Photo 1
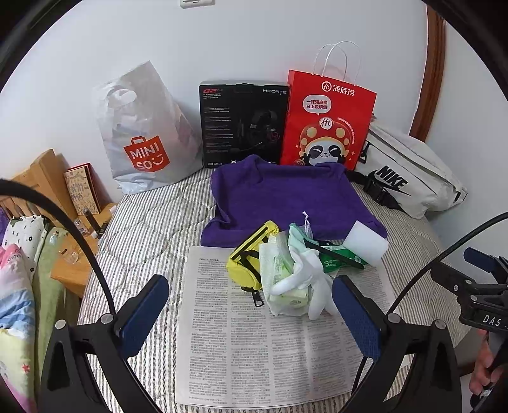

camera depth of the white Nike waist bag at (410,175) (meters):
0.385
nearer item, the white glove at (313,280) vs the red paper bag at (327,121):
white glove
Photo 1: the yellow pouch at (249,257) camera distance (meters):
0.300
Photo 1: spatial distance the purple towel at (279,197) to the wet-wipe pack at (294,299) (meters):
0.256
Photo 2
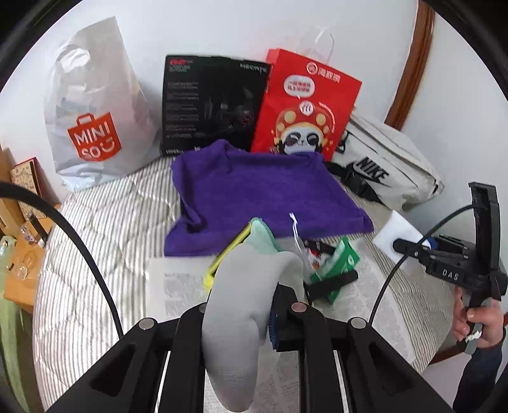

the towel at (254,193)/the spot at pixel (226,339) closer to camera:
spot at pixel (226,339)
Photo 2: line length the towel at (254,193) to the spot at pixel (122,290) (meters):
0.277
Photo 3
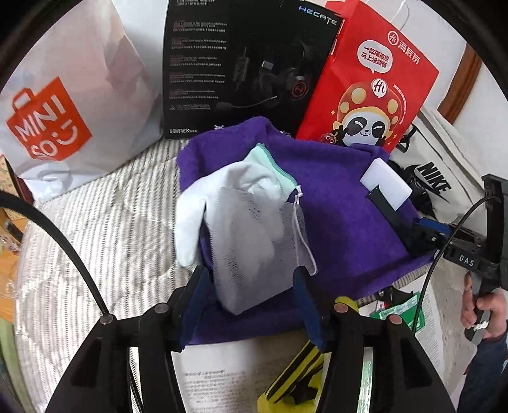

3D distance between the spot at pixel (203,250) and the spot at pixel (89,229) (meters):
0.147
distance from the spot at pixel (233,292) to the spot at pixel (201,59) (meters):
0.245
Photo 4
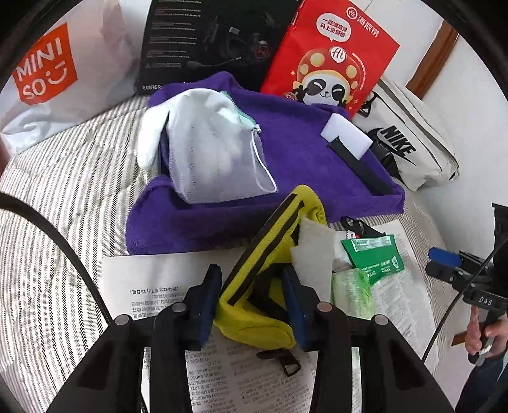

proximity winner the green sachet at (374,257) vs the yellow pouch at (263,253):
yellow pouch
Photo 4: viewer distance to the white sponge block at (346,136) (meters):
0.275
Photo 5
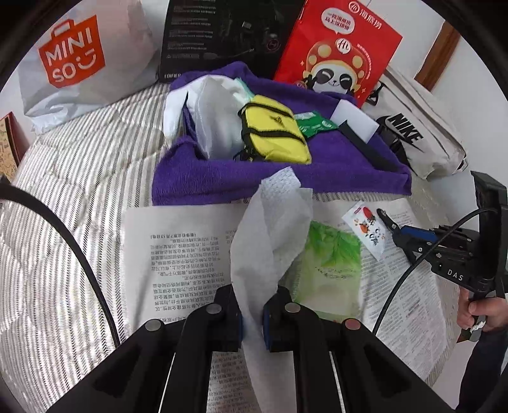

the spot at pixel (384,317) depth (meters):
0.142
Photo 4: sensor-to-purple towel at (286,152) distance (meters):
0.237
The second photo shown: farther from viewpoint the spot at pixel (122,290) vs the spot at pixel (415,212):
spot at pixel (415,212)
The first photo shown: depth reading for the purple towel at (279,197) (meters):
0.446
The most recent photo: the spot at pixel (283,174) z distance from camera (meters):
0.127
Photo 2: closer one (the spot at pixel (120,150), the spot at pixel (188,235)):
spot at pixel (188,235)
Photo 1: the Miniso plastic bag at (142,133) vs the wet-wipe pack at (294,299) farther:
Miniso plastic bag
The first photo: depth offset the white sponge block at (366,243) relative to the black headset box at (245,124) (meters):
-0.126
